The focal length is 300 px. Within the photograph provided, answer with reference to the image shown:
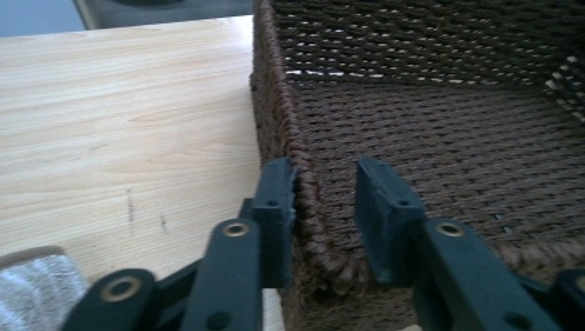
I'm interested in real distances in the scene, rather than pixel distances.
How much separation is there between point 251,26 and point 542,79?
384 mm

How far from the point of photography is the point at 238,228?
71 millimetres

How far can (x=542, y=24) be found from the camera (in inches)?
12.87

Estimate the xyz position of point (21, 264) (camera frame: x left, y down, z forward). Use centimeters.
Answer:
(12.6, 4.6, 13.8)

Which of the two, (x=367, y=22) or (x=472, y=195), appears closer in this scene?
(x=472, y=195)

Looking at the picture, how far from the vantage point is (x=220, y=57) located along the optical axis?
1.183 feet

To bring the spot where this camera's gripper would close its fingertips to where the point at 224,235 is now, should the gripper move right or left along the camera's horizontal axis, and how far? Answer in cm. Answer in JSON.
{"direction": "left", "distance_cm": 2.5}

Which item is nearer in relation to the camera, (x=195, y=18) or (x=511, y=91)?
(x=511, y=91)

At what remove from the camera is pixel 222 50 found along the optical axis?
14.62 inches

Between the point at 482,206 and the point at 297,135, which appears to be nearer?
the point at 297,135

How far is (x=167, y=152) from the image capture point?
258mm

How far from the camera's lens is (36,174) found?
22.9 centimetres

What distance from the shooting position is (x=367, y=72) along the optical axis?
1.082 feet

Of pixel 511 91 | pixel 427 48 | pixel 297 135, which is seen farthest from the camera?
pixel 511 91

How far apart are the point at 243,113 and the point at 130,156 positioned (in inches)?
4.32

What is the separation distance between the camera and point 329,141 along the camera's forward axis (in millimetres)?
270

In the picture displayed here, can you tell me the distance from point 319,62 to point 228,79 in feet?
0.34

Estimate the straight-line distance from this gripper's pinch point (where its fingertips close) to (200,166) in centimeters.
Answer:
16.4

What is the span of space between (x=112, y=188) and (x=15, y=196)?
64mm

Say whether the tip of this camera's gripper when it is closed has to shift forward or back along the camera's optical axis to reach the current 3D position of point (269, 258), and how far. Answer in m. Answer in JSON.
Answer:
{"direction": "back", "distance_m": 0.035}

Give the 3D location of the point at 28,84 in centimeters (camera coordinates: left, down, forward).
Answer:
(25.9, -7.9, 29.1)

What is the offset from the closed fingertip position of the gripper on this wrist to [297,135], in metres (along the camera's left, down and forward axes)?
(0.008, -0.021, 0.023)

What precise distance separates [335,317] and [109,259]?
163 mm

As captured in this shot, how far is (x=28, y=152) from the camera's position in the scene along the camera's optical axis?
0.791 ft

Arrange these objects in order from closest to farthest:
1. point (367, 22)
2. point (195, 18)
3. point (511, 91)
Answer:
point (367, 22)
point (511, 91)
point (195, 18)

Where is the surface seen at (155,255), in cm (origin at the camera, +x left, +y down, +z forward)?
(9.2, 6.1, 20.0)

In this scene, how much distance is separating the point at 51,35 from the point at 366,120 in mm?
376
